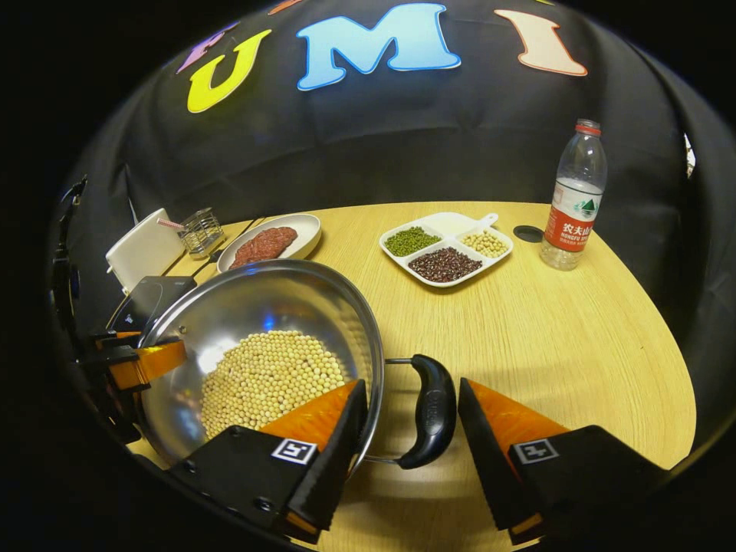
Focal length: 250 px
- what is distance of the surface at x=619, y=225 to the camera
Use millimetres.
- 354 millimetres
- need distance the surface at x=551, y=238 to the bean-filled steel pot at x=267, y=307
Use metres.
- 0.362 metres
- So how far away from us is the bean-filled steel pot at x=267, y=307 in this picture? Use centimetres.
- 27.0 centimetres
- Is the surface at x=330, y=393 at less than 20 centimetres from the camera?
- Yes
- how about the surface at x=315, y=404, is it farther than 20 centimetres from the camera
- No
